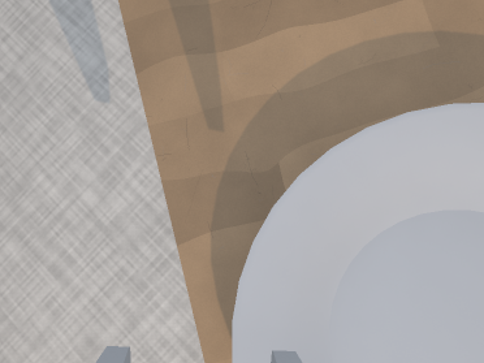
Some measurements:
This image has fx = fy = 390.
From the end effector fingertips to the plate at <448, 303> it is five inches.
For the TCP to aim directly at the point at <446, 201>, the required in-plane correction is four inches to the right and one inch up.
The approach depth from the fingertips to the point at <169, 251> is about three inches.
